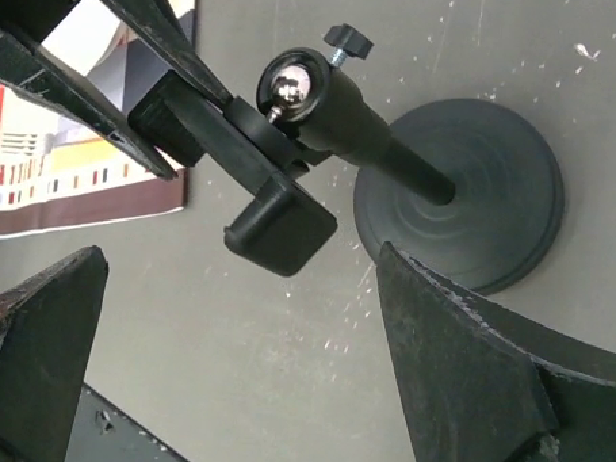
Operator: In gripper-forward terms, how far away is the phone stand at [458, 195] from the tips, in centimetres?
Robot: 9.8 cm
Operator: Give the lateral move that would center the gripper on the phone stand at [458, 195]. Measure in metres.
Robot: 0.114 m right
